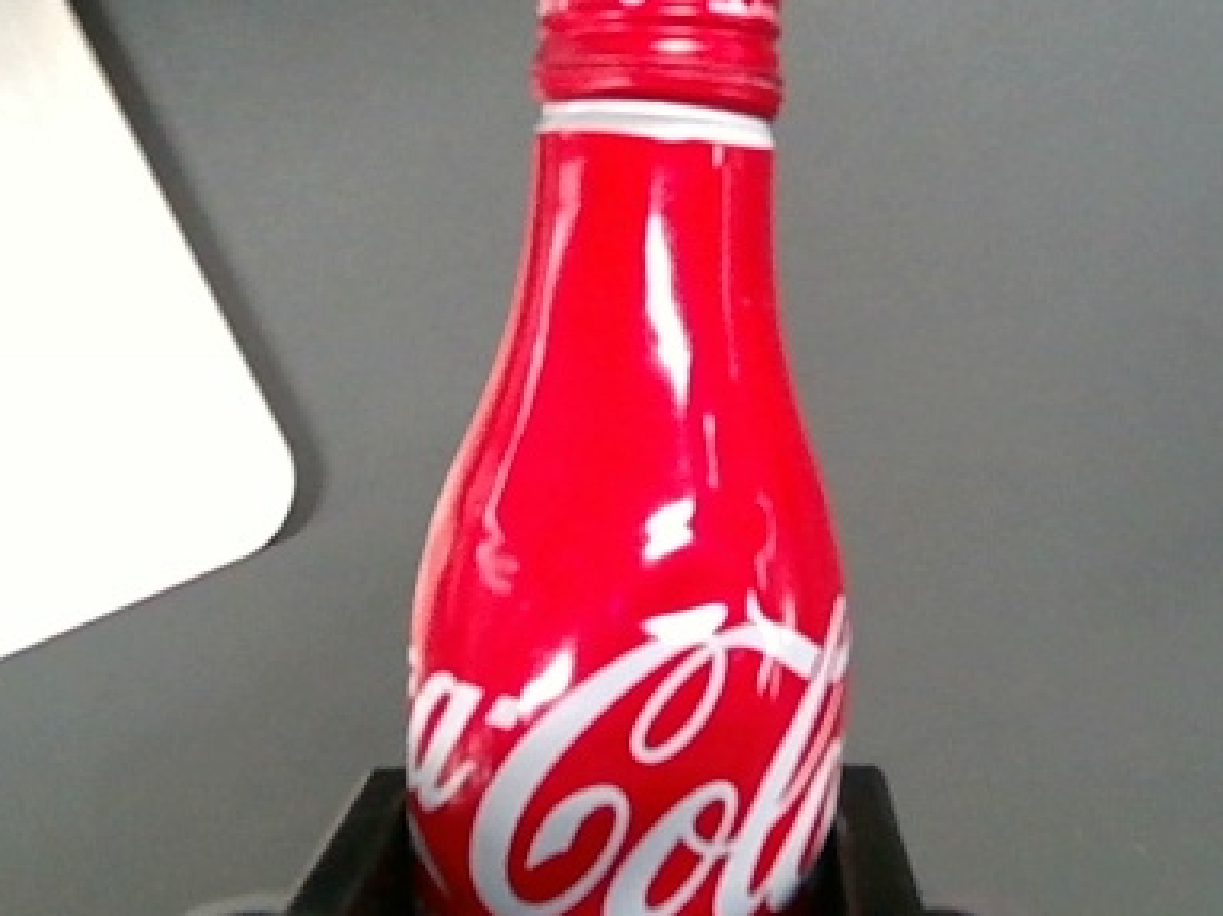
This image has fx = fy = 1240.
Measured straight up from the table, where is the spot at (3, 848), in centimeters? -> 0.0 cm
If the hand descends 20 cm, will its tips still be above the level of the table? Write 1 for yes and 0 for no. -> 1
